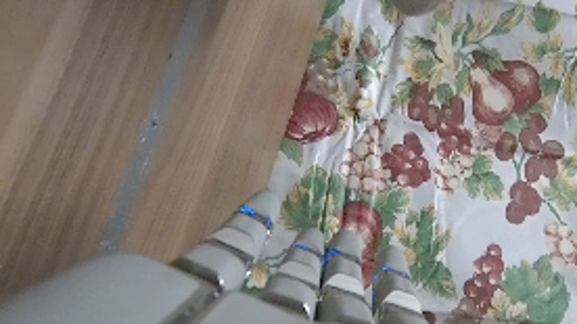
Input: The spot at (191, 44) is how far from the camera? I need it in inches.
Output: 11.6 in.
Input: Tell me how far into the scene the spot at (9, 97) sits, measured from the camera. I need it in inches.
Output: 7.5 in.
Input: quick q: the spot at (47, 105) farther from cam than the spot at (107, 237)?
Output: No.
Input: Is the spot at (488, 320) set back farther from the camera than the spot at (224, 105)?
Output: Yes.
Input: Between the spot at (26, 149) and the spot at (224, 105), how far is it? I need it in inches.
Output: 6.7 in.
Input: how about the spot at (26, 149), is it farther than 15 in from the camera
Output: No.
